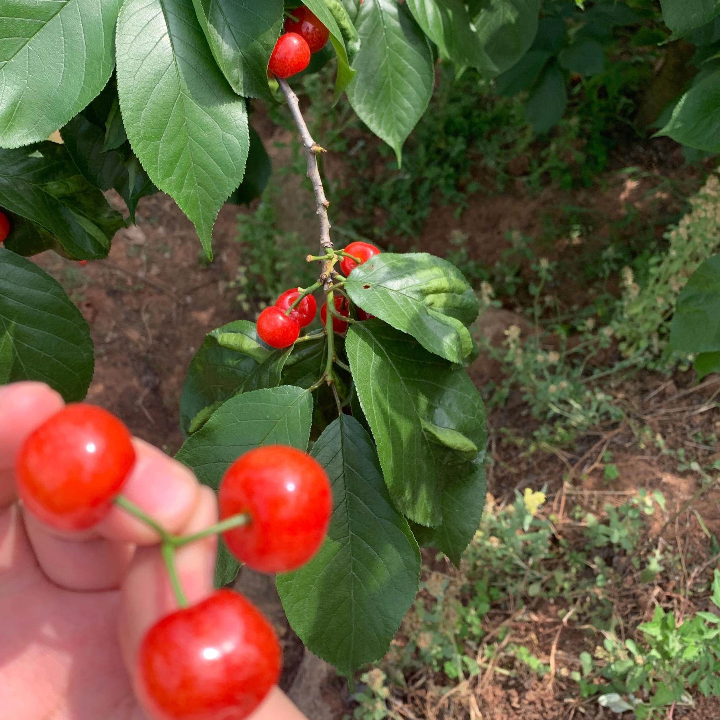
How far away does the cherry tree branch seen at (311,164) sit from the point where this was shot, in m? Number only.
0.40
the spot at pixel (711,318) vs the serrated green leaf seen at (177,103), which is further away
spot at pixel (711,318)
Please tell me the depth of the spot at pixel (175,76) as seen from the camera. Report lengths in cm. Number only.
37
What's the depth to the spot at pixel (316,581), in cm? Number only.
39
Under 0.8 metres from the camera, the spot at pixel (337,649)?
Yes
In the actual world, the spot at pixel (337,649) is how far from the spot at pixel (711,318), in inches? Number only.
12
